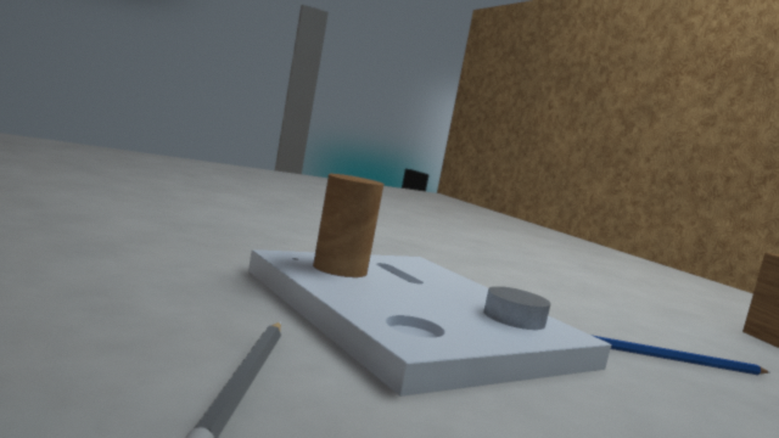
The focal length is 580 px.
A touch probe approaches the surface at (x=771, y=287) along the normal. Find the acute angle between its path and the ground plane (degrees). 0
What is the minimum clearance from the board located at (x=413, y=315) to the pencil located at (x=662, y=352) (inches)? 0.4
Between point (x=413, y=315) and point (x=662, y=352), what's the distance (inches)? 7.4
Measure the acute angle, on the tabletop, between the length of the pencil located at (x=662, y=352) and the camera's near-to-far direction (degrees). 88
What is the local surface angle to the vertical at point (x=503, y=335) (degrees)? 90
